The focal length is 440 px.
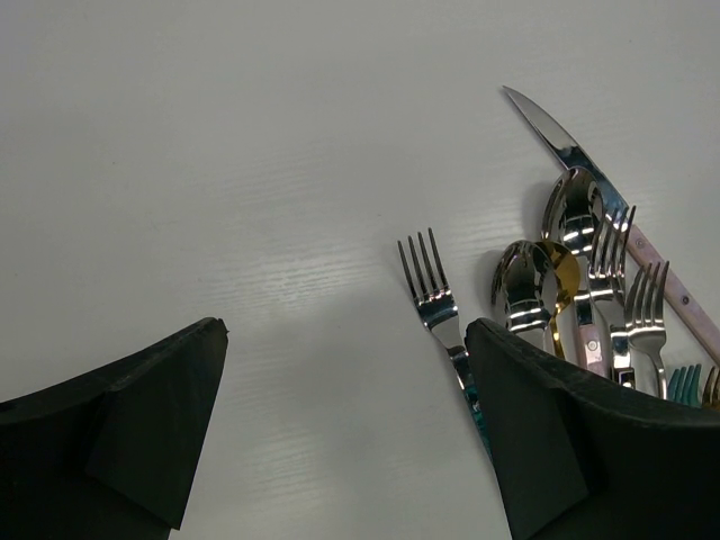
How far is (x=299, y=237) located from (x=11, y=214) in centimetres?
17.4

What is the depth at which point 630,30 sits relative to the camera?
28.7cm

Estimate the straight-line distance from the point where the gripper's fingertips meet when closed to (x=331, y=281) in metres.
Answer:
0.122

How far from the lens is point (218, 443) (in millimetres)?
263

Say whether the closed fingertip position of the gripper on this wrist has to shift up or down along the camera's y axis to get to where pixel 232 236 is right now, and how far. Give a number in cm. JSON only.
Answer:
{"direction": "up", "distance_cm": 4.0}

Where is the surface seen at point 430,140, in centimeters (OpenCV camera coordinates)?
(4.2, -8.6, 27.7)

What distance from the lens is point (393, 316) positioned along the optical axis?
0.890 feet

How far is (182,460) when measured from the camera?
0.379ft

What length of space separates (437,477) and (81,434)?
0.235m

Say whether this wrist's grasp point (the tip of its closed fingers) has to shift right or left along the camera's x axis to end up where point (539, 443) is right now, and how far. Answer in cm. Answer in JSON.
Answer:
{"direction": "right", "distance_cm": 4.2}

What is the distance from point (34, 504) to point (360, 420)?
0.702 ft

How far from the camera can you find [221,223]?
26.9 centimetres

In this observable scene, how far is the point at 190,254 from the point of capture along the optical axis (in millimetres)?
267

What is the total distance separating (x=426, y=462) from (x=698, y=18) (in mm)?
339

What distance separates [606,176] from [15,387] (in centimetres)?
38.7

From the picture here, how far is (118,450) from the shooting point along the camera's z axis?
8.6cm

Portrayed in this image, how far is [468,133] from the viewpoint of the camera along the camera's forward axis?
0.279 m

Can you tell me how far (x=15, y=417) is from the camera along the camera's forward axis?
6.8cm

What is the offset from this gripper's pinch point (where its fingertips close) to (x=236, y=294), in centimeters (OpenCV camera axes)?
(-7.1, -0.5, 11.8)

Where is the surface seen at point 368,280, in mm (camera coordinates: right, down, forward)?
(3, 3, 271)

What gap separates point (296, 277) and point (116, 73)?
6.64 inches

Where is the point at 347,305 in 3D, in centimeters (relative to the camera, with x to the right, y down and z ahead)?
(-1.0, 1.8, 27.0)
